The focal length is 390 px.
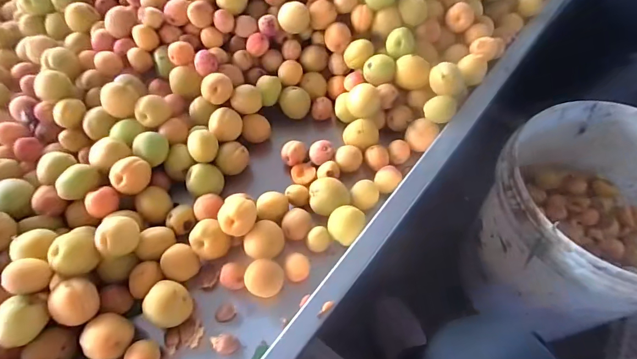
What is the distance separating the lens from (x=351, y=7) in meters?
0.58

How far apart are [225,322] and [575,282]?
456 millimetres

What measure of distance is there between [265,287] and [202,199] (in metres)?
0.14

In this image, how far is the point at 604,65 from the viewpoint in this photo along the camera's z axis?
3.305 ft

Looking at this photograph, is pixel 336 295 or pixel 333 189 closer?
pixel 336 295

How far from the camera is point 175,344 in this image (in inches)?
16.10

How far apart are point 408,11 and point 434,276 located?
59.8cm

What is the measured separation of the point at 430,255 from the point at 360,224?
0.52 m

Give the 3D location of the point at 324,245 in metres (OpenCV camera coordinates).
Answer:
(0.007, 0.077, 0.458)

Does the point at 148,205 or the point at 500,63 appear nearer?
the point at 148,205

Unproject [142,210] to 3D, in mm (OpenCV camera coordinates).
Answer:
(-212, 37, 469)

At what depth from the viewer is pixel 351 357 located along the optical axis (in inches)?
29.25

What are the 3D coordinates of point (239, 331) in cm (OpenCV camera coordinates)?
(-8.7, 16.6, 42.5)

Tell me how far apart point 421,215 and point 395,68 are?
0.46 m

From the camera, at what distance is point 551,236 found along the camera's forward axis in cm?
51.5

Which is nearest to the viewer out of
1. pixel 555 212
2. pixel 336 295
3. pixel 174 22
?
pixel 336 295

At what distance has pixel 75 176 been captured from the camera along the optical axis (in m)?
0.46

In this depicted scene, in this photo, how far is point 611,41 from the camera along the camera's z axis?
0.97 metres

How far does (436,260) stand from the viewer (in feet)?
3.02

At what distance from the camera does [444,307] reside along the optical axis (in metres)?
0.90

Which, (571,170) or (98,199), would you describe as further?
(571,170)

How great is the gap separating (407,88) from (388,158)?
112 millimetres

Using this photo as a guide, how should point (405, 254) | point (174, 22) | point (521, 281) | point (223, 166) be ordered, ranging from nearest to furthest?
point (223, 166), point (174, 22), point (521, 281), point (405, 254)
